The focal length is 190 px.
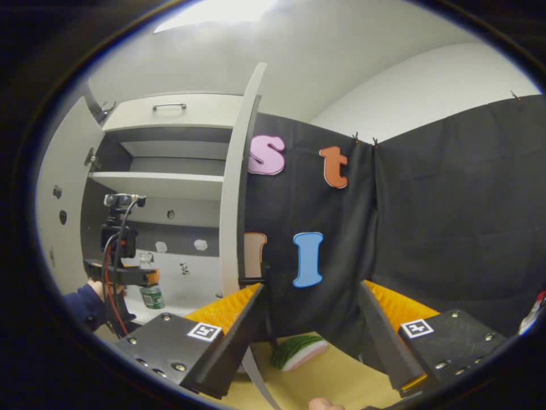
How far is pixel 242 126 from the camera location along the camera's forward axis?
0.578ft

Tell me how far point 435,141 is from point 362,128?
28.13 inches

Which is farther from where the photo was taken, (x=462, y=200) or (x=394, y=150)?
(x=394, y=150)

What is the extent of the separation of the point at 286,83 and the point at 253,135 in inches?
46.32

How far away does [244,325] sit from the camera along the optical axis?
0.091 metres

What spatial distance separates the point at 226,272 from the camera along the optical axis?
14.8 centimetres

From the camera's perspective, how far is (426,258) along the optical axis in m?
0.578

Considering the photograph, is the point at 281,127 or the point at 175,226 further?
the point at 281,127

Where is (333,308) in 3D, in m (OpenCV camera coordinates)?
(0.283, 0.615, 0.767)

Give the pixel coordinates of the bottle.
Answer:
(150, 295)

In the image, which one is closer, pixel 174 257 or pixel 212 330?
pixel 212 330

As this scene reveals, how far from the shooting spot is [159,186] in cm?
41.7

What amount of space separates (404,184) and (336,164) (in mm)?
395

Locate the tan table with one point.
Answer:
(331,378)

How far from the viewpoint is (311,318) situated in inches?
29.10

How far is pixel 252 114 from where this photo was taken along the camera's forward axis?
43.3 centimetres

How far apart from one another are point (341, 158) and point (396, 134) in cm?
48.1

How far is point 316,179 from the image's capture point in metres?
0.861

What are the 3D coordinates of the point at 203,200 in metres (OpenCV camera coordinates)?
(-0.268, -0.019, 0.662)
